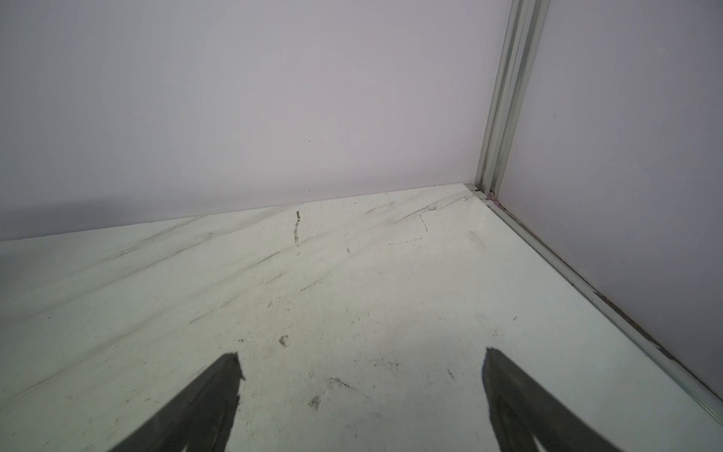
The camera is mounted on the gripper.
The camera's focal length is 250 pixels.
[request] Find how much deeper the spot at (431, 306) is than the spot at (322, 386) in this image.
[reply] 2.0 inches.
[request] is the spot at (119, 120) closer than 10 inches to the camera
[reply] No.
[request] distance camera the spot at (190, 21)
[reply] 11.8 inches.
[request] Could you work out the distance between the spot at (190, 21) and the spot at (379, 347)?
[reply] 15.5 inches.
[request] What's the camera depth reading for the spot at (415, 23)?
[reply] 13.2 inches.
